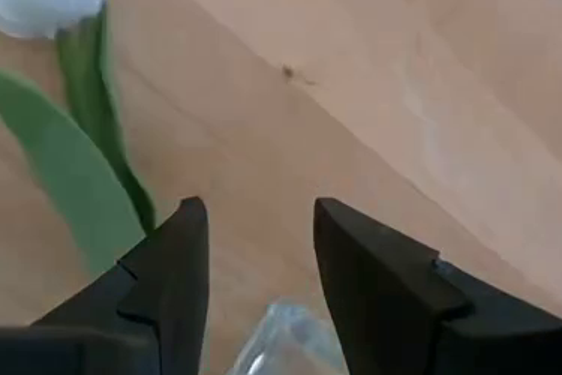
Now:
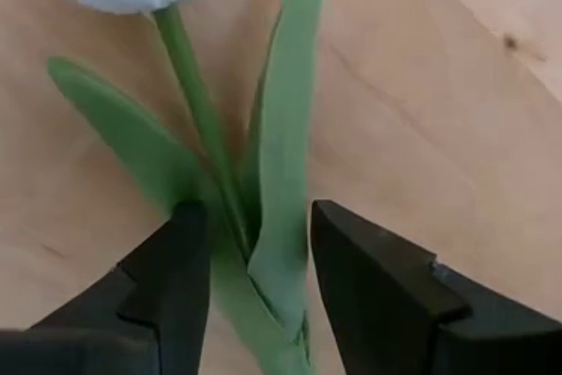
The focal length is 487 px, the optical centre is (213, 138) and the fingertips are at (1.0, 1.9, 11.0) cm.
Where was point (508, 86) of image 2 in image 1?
[291, 105]
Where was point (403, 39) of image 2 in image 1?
[205, 71]
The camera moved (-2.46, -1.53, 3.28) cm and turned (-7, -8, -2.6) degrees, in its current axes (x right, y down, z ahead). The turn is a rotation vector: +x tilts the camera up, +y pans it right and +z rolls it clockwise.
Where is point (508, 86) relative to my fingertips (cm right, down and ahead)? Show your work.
Match in image 1: (291, 105)
Lens distortion: small
Without the rotation = (291, 105) rotated by (7, 8, 2.6) degrees = (368, 48)
Disparity in x = 368 - 508 = -140 px
Pixels from centre = 368 - 213 = 155 px
Depth = (focal length × move right - pixels from centre × move ahead) / disparity = (487 × (-2.46) - 155 × 3.28) / (-140) = (-1198.02 - 508.4) / (-140) = -1706.42 / (-140) = 12.2 cm
Right of the camera = (x - centre x) × depth / focal length = (508 - 213) × 12.2 / 487 = 7.4 cm
Down from the camera = (y - centre y) × depth / focal length = (86 - 138) × 12.2 / 487 = -1.3 cm
Offset = (right, down, depth) - fingertips = (7.4, -1.3, 12.2) - (1.0, 1.9, 11.0) = (6.4, -3.2, 1.2) cm
Between the fingers? no
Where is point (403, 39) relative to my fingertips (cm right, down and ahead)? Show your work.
Match in image 1: (205, 71)
Lens distortion: small
Without the rotation = (205, 71) rotated by (7, 8, 2.6) degrees = (279, 9)
Disparity in x = 279 - 403 = -124 px
Pixels from centre = 279 - 213 = 66 px
Depth = (focal length × move right - pixels from centre × move ahead) / disparity = (487 × (-2.46) - 66 × 3.28) / (-124) = (-1198.02 - 216.48) / (-124) = -1414.5 / (-124) = 11.4 cm
Right of the camera = (x - centre x) × depth / focal length = (403 - 213) × 11.4 / 487 = 4.4 cm
Down from the camera = (y - centre y) × depth / focal length = (39 - 138) × 11.4 / 487 = -2.3 cm
Offset = (right, down, depth) - fingertips = (4.4, -2.3, 11.4) - (1.0, 1.9, 11.0) = (3.4, -4.2, 0.4) cm
Between the fingers? no
